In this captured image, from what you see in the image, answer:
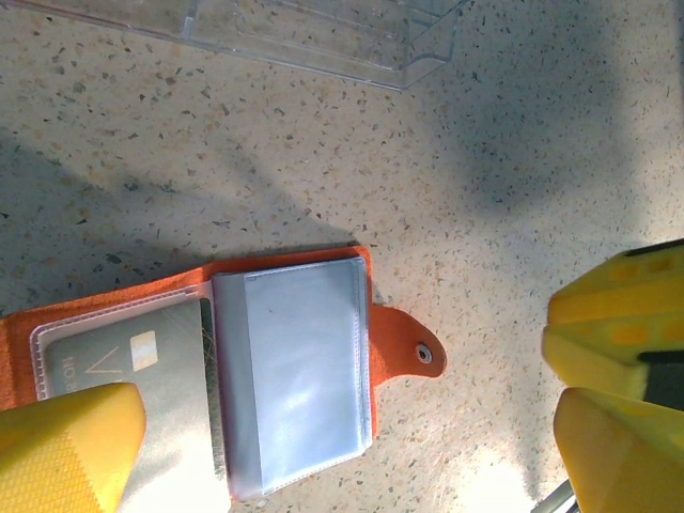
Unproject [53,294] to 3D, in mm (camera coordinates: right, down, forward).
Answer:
(-99, 13, 141)

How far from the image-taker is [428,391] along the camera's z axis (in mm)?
228

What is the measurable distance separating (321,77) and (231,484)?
0.17 m

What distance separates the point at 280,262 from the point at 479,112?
133 millimetres

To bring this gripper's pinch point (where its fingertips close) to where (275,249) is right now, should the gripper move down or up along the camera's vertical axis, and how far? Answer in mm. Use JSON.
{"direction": "up", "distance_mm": 37}

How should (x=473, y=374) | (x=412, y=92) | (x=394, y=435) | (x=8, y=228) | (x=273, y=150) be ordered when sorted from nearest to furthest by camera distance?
(x=8, y=228) < (x=273, y=150) < (x=412, y=92) < (x=394, y=435) < (x=473, y=374)

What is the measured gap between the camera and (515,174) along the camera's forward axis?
23.8 centimetres

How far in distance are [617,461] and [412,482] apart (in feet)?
0.60

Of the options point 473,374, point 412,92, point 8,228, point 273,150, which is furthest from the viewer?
point 473,374

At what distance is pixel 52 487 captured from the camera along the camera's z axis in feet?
0.22

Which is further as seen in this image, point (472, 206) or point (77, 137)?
point (472, 206)

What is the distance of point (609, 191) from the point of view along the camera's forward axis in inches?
11.21

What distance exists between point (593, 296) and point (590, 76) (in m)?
0.18

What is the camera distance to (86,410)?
7.6 cm

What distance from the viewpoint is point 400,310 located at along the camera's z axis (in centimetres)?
20.4

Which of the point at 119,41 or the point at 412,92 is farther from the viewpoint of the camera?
the point at 412,92

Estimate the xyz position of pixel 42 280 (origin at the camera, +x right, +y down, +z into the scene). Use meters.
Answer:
(-0.101, 0.008, 0.139)

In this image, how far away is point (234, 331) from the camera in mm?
160

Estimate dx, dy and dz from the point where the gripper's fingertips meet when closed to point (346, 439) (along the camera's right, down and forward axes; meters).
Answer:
(0.001, 0.050, 0.097)

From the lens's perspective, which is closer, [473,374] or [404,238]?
[404,238]

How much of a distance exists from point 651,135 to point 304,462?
323 millimetres

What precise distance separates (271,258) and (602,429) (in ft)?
0.42

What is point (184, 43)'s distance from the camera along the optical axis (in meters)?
0.15

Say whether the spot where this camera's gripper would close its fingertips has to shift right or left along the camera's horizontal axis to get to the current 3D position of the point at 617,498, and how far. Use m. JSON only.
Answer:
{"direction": "right", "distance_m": 0.048}

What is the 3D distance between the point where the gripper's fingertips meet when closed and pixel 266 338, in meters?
0.08

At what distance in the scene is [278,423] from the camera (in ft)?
0.56

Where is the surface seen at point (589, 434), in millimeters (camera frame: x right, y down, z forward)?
(49, 35, 81)
